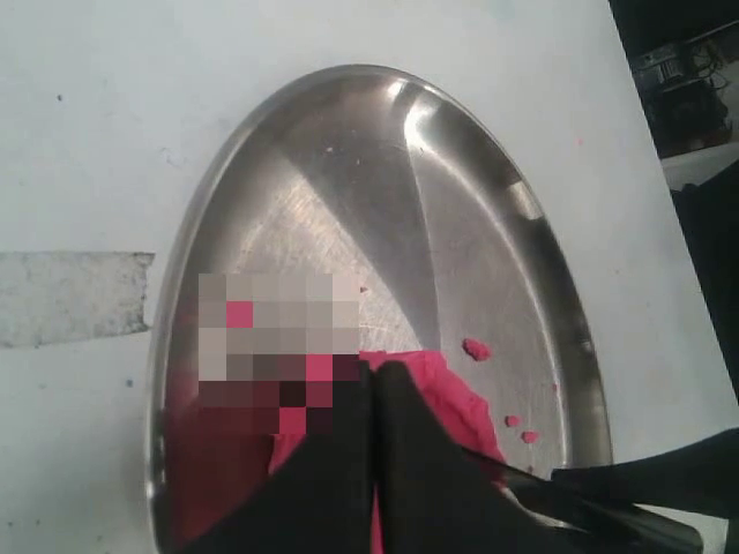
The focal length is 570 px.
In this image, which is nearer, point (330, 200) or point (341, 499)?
point (341, 499)

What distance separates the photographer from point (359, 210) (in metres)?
0.210

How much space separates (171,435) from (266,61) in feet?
0.410

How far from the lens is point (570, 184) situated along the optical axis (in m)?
0.398

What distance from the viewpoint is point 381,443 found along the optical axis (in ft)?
0.292

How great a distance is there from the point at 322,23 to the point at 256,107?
0.076 m

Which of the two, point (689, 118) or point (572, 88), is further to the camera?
point (689, 118)

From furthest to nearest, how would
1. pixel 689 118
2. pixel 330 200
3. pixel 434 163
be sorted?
pixel 689 118 > pixel 434 163 > pixel 330 200

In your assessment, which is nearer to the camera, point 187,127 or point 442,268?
point 187,127

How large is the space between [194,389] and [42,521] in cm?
4.0

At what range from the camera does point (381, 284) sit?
0.687 feet

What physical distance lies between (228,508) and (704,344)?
57.9 centimetres

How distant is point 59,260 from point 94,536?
5.9cm

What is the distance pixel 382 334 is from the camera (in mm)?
203

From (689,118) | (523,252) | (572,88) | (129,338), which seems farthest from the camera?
(689,118)

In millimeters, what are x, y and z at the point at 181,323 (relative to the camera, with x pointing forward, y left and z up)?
(137, 45, -17)

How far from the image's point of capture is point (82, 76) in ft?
0.471

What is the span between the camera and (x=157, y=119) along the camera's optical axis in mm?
157

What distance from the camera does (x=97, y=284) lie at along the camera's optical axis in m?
0.134

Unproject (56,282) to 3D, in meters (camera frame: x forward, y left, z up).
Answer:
(0.127, 0.069, -0.007)

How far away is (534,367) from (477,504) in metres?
0.228

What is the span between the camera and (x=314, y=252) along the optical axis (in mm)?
187

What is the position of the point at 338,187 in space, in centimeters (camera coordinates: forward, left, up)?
(20.3, 1.0, 2.3)
